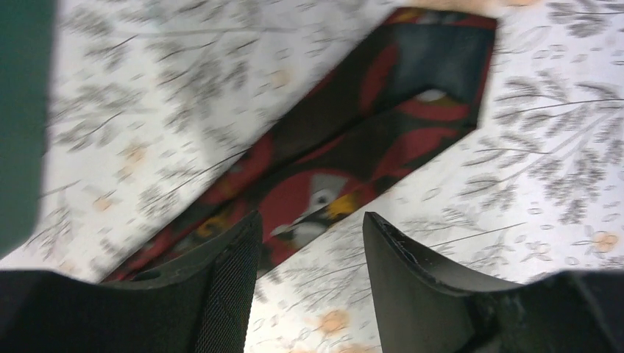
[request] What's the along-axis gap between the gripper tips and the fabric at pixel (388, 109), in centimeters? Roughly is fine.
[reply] 6 cm
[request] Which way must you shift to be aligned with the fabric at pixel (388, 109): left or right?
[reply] right
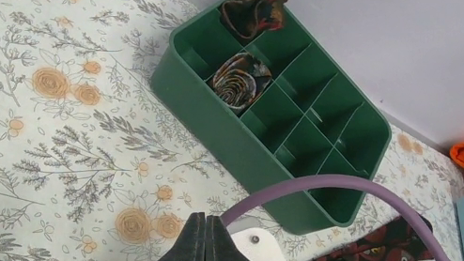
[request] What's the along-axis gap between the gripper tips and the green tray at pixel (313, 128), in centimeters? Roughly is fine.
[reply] 31 cm
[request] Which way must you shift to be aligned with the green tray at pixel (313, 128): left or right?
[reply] right
